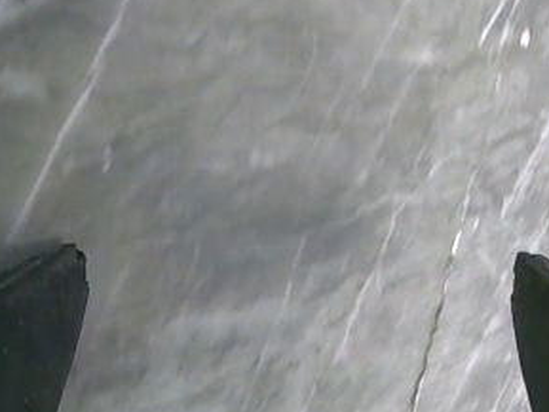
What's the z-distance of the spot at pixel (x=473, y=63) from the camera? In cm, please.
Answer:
about 21.8 cm
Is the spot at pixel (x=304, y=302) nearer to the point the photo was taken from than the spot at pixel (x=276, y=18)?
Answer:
nope
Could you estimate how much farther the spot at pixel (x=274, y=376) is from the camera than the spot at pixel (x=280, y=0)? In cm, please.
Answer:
about 3.4 cm
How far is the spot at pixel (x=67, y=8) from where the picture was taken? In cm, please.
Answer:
about 14.1 cm
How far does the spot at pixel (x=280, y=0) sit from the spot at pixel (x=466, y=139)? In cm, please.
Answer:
about 8.5 cm
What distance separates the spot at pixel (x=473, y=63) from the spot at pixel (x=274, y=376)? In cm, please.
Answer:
about 10.8 cm
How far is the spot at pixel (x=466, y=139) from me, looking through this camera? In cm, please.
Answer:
about 22.5 cm
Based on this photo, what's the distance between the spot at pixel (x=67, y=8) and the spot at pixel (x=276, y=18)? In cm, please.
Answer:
about 4.9 cm
